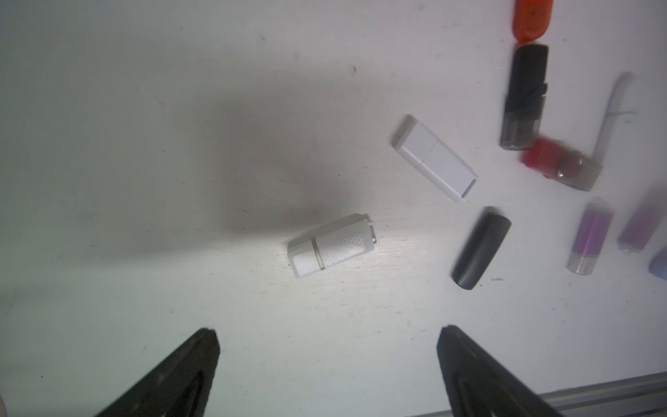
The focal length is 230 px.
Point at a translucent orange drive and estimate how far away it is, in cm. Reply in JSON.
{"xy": [524, 32], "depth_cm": 12.8}
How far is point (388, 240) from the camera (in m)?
0.152
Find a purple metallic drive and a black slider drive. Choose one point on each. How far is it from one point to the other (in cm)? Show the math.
Purple metallic drive: pixel (596, 220), depth ≈ 16.8 cm
Black slider drive: pixel (485, 240), depth ≈ 15.5 cm
Difference in the image plane ≈ 8.9 cm
Depth difference = 16.8 - 15.5 = 1.3 cm
Straight-line distance = sqrt(difference in the image plane^2 + depth difference^2) = sqrt(8.9^2 + 1.3^2) = 9.0 cm
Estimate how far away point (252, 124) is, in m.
0.123
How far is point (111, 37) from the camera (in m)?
0.105
